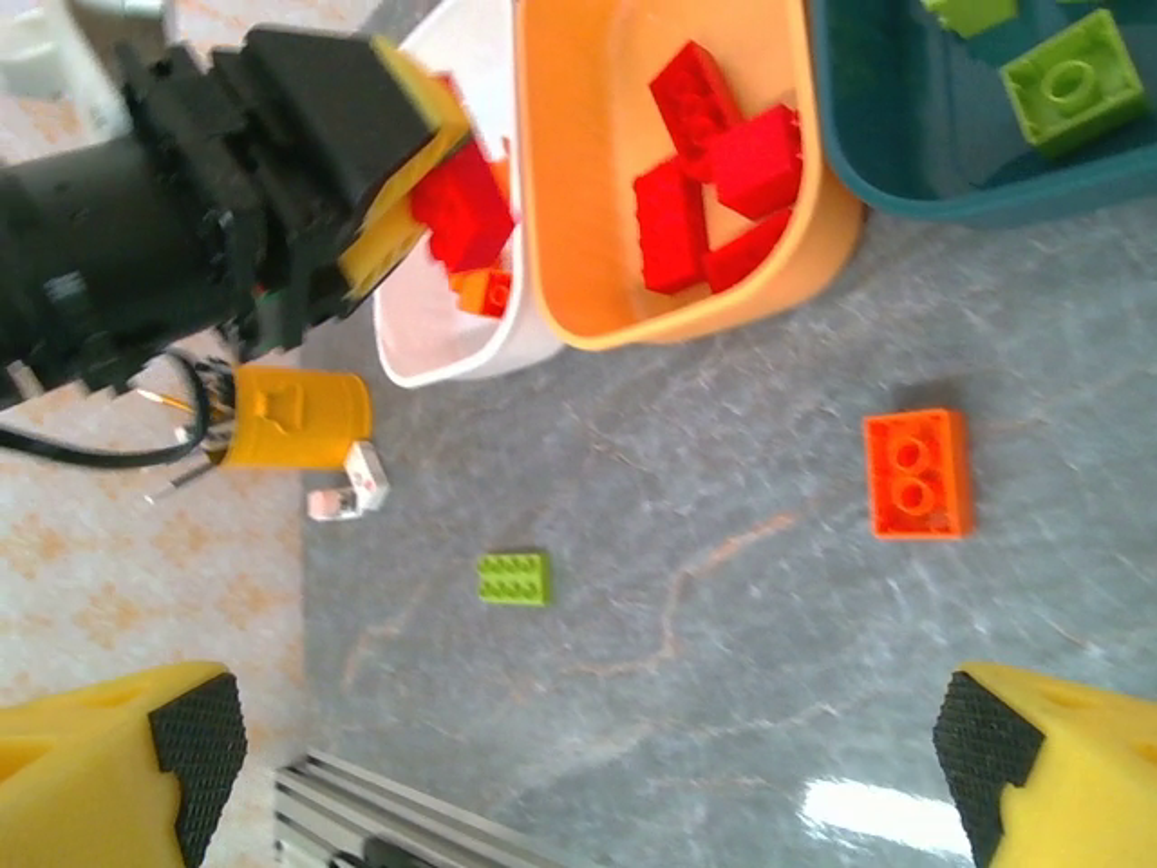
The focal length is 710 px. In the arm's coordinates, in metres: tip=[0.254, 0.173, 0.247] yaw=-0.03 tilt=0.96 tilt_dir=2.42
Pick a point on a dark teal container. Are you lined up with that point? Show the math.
Dark teal container: at (922, 136)
Where the gripper would land if lowered straight down: (1073, 570)
Error right in the picture: about -0.039 m
Error up in the picture: about 0.173 m
Picture right, in the arm's axes = (cos(yaw), sin(yaw)) = (cos(-0.03), sin(-0.03)) = (1.000, -0.030)
Picture up, in the arm's axes = (-sin(yaw), cos(yaw)) = (0.030, 1.000)
Move = error right * picture right + error up * picture up = -0.039 * (1.000, -0.030) + 0.173 * (0.030, 1.000) = (-0.034, 0.174) m
Goal = tip + move = (0.254, 0.173) + (-0.034, 0.174) = (0.220, 0.347) m
Distance to move = sqrt((-0.034)^2 + 0.174^2) = 0.177 m
Lined up (within 0.02 m)? 0.177 >= 0.02, so no
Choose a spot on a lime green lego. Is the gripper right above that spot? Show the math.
Lime green lego: at (1074, 89)
Where the gripper would land if lowered straight down: (1073, 570)
Error right in the picture: about 0.016 m
Error up in the picture: about 0.164 m
Picture right, in the arm's axes = (cos(yaw), sin(yaw)) = (cos(-0.03), sin(-0.03)) = (1.000, -0.030)
Picture up, in the arm's axes = (-sin(yaw), cos(yaw)) = (0.030, 1.000)
Move = error right * picture right + error up * picture up = 0.016 * (1.000, -0.030) + 0.164 * (0.030, 1.000) = (0.021, 0.164) m
Goal = tip + move = (0.254, 0.173) + (0.021, 0.164) = (0.275, 0.337) m
Distance to move = sqrt(0.021^2 + 0.164^2) = 0.165 m
Lined up (within 0.02 m)? 0.165 >= 0.02, so no
